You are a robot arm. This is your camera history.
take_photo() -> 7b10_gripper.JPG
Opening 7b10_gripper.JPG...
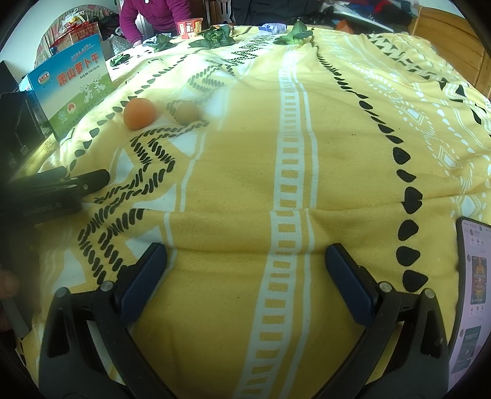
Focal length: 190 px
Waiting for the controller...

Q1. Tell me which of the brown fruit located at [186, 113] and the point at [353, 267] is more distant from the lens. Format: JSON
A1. {"result": "brown fruit located at [186, 113]"}

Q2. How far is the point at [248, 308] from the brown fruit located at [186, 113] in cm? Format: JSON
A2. {"result_cm": 19.1}

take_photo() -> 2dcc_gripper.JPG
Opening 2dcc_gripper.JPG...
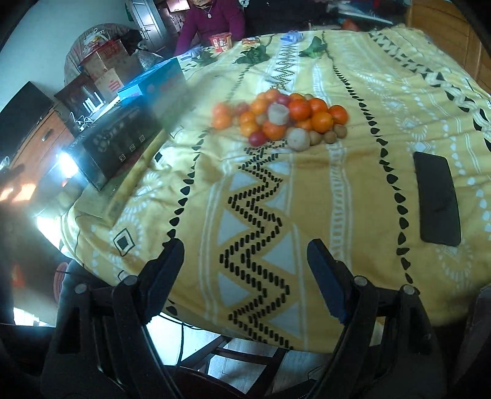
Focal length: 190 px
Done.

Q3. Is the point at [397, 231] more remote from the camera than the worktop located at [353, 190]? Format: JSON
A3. {"result": false}

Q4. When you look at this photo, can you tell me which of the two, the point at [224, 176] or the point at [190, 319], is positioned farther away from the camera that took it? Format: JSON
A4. {"result": "point at [224, 176]"}

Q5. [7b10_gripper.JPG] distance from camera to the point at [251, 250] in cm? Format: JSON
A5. {"result_cm": 9.3}

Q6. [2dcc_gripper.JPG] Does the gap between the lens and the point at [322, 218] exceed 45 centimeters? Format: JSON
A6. {"result": false}

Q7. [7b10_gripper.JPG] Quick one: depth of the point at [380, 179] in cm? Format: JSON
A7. {"result_cm": 10.2}

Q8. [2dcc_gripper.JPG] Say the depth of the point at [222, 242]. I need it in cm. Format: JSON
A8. {"result_cm": 20.0}

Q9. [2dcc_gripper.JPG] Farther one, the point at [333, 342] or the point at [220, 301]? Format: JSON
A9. {"result": "point at [220, 301]"}

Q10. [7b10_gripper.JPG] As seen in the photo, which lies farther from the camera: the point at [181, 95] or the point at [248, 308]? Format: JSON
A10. {"result": "point at [181, 95]"}

